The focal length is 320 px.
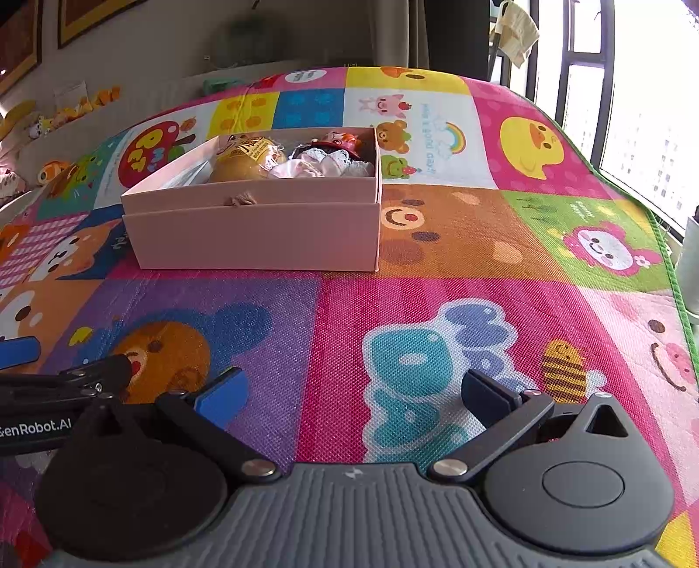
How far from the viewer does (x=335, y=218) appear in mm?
203

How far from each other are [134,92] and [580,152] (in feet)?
4.907

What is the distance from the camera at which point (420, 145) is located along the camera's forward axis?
39.6 centimetres

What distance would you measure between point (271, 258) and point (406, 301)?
3.86 inches

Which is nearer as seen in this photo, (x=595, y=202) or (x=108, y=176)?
(x=595, y=202)

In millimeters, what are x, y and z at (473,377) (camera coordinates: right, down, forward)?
(49, 33, 123)

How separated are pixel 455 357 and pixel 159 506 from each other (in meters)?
0.155

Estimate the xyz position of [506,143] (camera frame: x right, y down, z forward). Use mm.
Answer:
(222, -220, 399)

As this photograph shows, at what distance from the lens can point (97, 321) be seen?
0.610ft

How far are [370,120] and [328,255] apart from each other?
0.287 meters

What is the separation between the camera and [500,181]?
0.381 meters

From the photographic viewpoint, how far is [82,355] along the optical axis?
16.0 cm

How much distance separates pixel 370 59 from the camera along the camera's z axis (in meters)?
0.882

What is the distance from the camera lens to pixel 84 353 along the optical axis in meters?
0.162

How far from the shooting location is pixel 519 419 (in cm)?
7.0

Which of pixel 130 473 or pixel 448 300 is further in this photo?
pixel 448 300

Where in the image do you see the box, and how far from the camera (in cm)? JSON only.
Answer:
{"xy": [258, 232], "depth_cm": 21.1}

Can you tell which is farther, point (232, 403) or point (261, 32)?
point (261, 32)
